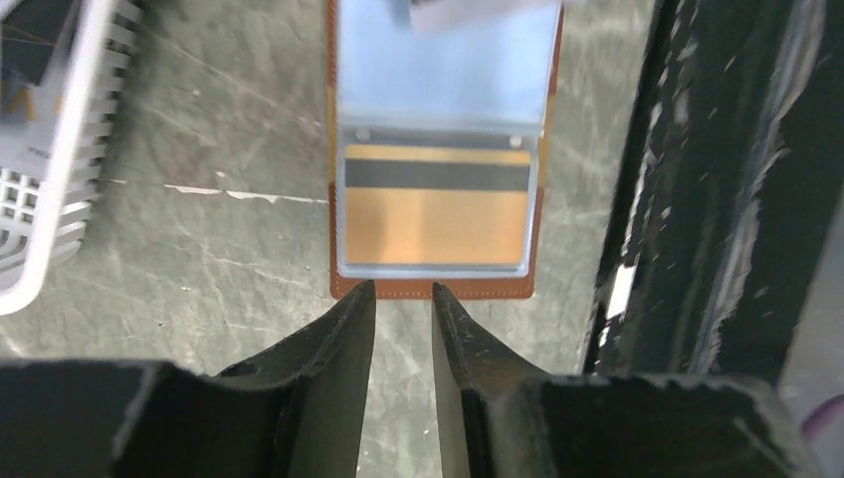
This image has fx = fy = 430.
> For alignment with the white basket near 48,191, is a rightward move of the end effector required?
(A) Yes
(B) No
B
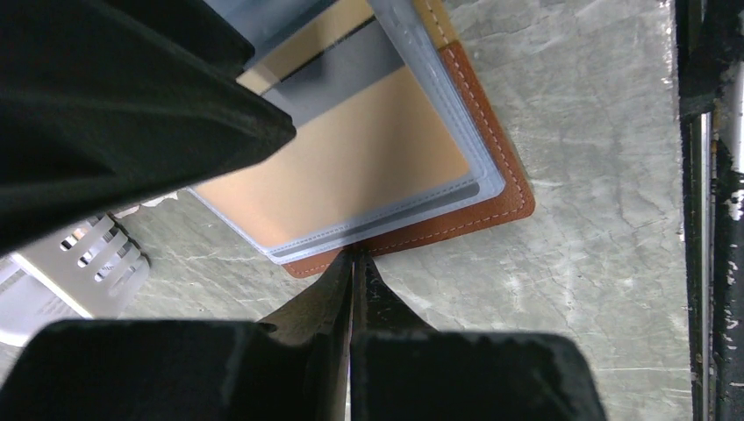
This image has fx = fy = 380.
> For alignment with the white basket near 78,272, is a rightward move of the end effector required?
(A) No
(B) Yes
A
